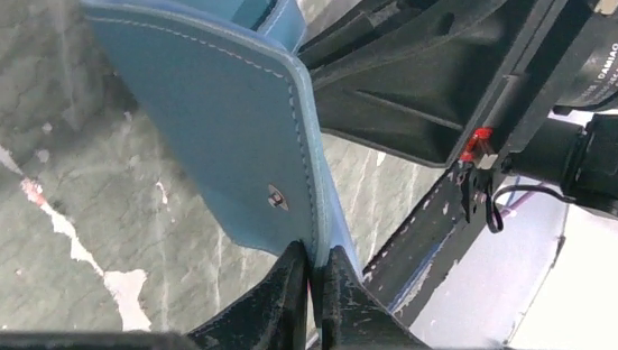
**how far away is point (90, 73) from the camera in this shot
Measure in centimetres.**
It's about 16.3 centimetres away.

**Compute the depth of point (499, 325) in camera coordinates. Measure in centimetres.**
Point (499, 325) sits about 73.5 centimetres away.

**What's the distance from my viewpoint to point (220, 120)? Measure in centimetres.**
It's roughly 14.2 centimetres from the lens.

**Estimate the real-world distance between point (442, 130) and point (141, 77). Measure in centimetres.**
Close to 11.5 centimetres.

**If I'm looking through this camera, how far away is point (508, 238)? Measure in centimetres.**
Approximately 62.1 centimetres.

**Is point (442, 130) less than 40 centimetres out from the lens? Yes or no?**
Yes

